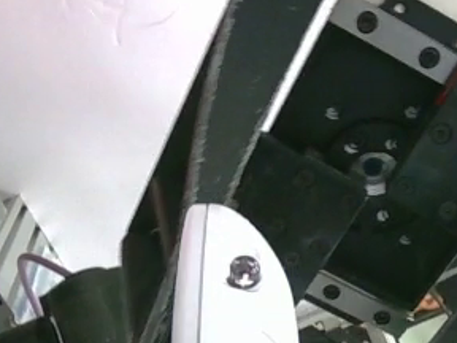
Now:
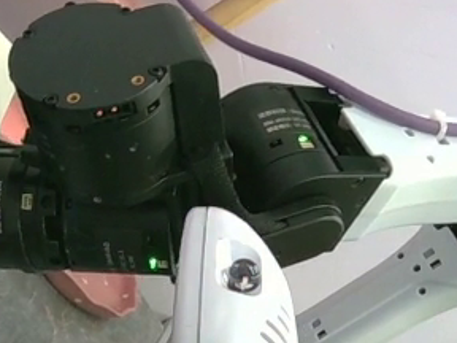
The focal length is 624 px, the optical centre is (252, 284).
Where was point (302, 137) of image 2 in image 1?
hidden
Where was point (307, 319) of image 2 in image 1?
hidden
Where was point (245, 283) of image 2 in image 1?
moved
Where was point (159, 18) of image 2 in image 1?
moved
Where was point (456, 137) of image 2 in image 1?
hidden
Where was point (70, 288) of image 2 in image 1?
out of view
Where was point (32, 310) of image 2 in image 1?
out of view
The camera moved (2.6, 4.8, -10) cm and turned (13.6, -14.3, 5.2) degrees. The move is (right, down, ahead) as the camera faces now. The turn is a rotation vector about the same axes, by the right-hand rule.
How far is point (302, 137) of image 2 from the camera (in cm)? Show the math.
Match in image 1: hidden, so can't triangulate
Estimated depth ≈ 28.5 cm
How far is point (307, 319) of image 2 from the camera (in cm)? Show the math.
Match in image 1: hidden, so can't triangulate
Estimated depth ≈ 50.9 cm
